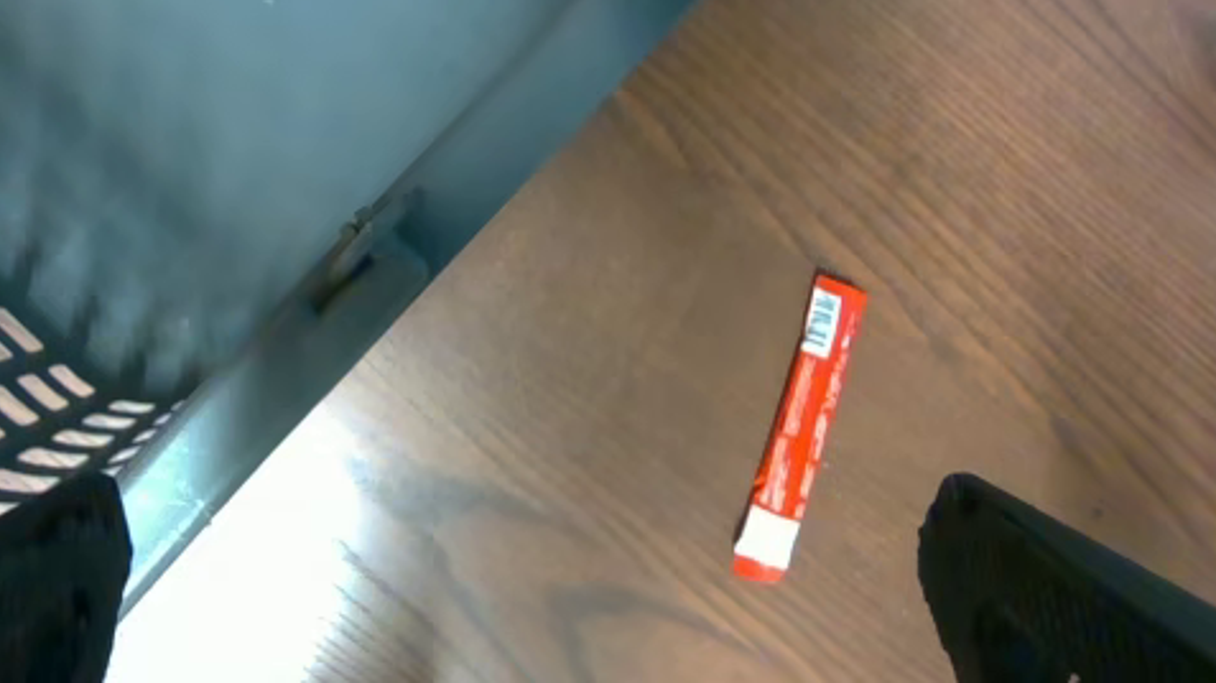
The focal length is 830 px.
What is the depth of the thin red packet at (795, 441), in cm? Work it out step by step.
Actual size ≈ 16.1 cm
Edges: (753, 580), (844, 283)
Size in the image = √((844 - 753)² + (580 - 283)²) = 311 px
Depth = focal length · actual size / size in the image = 830 · 16.1 / 311 = 43.0 cm
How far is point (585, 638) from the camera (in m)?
0.41
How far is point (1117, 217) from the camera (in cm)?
45.8
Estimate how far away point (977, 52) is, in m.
0.46
